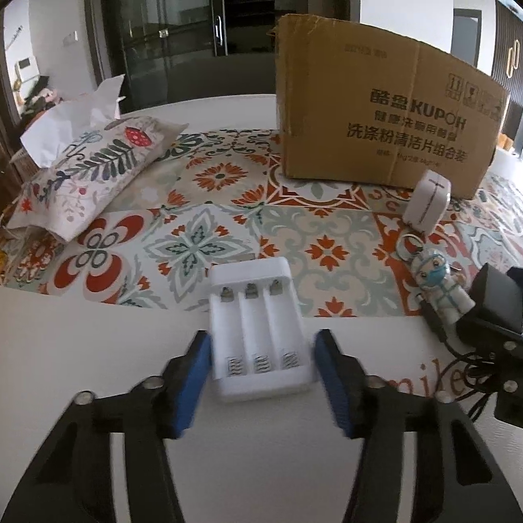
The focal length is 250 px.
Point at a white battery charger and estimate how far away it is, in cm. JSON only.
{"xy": [256, 334], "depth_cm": 11.9}
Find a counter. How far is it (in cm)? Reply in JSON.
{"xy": [64, 362], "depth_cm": 11.6}
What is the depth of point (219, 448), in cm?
9.4
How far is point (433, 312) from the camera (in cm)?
12.5
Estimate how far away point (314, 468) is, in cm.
8.7
